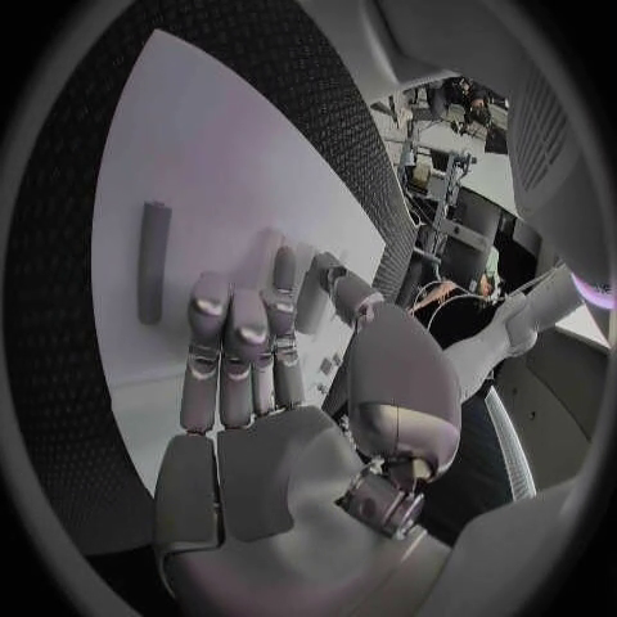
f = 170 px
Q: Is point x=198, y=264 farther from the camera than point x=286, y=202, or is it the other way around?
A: Point x=286, y=202
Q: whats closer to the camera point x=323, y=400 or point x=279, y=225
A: Point x=279, y=225
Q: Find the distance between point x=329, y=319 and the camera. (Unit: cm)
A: Roughly 24.5 cm
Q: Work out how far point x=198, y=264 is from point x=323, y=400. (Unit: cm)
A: Roughly 37.7 cm
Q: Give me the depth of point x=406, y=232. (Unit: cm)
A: Roughly 42.5 cm
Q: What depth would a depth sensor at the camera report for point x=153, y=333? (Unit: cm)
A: Roughly 8.6 cm
